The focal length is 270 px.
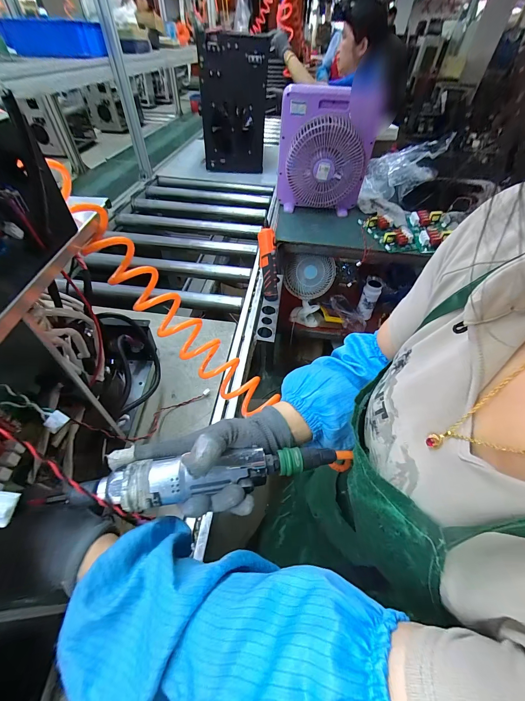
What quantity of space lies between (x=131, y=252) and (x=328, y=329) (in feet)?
3.22

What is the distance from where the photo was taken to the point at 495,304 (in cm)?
17.2

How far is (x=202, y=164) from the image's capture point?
53.63 inches

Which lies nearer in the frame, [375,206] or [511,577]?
[511,577]

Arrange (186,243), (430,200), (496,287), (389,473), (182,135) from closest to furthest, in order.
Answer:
(496,287) → (389,473) → (186,243) → (430,200) → (182,135)

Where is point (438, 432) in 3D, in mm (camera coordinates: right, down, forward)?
(134, 63, 208)

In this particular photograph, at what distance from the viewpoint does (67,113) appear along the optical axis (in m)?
1.22

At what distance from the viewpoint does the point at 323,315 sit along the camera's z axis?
1.21m

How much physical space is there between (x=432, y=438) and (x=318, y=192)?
1008 millimetres

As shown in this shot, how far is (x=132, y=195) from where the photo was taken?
112.8 cm

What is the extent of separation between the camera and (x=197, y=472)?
0.23 meters

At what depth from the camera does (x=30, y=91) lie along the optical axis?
838 mm

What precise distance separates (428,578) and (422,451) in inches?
3.16

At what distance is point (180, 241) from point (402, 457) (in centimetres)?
96.8

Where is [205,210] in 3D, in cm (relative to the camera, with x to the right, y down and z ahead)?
(-23.7, -57.8, 113.2)

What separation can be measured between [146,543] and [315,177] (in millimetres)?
1085

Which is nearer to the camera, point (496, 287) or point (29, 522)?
point (496, 287)

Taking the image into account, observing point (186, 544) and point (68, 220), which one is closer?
point (186, 544)

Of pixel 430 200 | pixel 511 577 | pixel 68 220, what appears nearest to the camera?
pixel 511 577

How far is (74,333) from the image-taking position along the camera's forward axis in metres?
0.34

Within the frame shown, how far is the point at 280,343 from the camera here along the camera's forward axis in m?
1.27

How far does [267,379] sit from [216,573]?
49.43 inches

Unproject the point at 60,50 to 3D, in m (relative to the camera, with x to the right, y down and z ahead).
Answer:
(-0.587, -0.874, 0.796)
